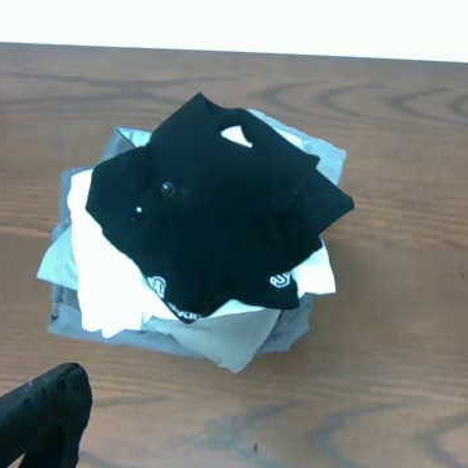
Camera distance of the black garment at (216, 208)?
37.1 centimeters
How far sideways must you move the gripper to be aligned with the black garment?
left by 6.5 centimeters
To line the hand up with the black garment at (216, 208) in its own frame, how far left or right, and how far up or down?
left by 6.5 centimeters; down by 7.1 centimeters
